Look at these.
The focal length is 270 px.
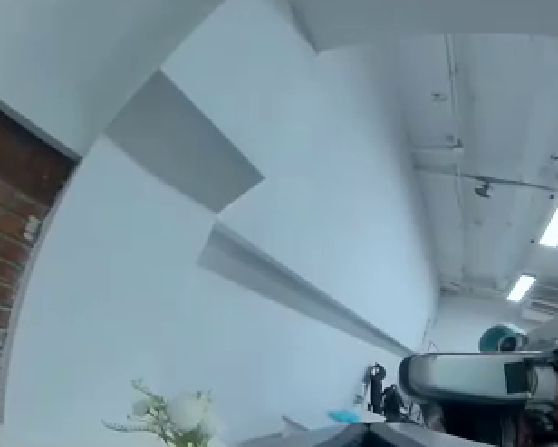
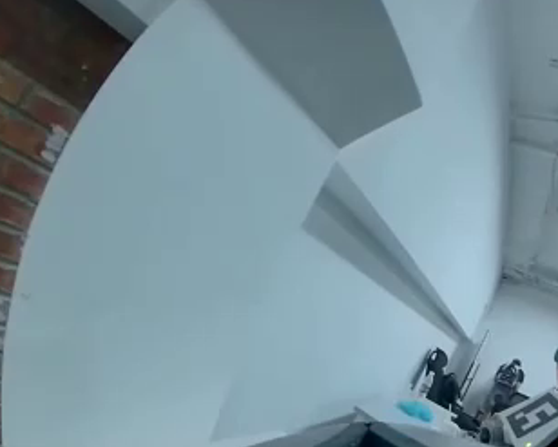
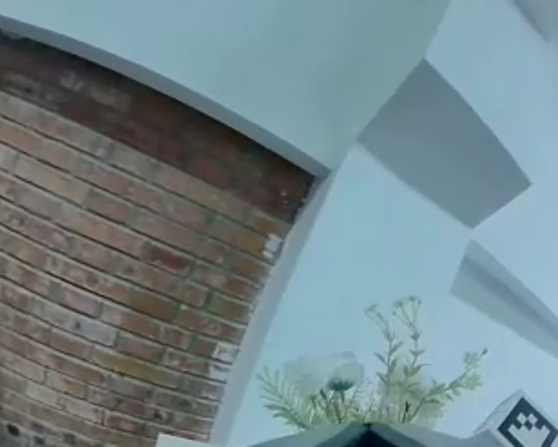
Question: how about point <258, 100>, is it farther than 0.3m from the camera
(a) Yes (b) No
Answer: (a)

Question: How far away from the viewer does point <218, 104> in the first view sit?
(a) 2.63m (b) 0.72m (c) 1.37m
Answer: (b)

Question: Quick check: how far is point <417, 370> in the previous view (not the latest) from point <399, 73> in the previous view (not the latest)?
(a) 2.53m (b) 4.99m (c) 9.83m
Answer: (a)

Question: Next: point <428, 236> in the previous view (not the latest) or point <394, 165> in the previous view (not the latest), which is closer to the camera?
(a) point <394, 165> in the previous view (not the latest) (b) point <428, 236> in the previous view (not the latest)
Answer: (a)

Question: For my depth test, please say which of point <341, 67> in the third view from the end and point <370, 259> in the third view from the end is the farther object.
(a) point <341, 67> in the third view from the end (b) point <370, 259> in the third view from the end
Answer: (b)

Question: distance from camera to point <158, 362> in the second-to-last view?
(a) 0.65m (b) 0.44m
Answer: (b)

